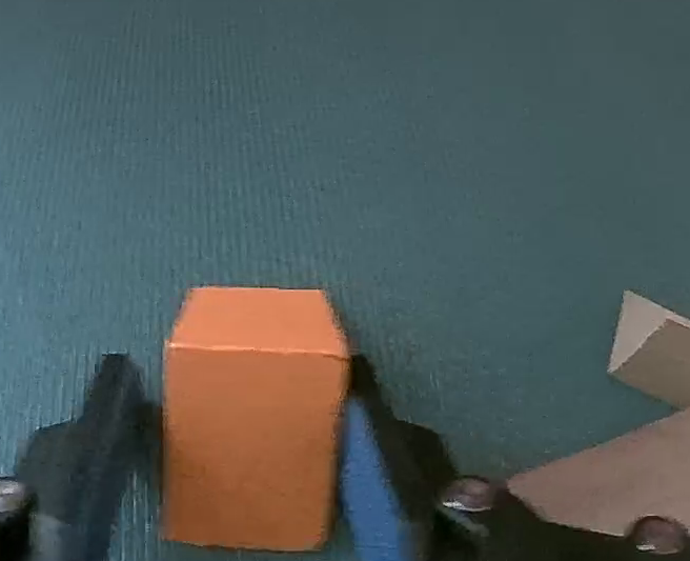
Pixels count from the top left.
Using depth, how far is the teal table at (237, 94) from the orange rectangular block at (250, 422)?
111mm
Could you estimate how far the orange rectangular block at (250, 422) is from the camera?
106mm
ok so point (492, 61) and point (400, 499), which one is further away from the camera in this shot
point (492, 61)
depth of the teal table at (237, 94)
184mm
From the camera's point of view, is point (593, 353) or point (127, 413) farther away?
point (593, 353)
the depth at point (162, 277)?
144mm
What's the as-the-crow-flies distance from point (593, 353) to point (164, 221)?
109mm
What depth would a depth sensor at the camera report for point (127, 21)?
199mm
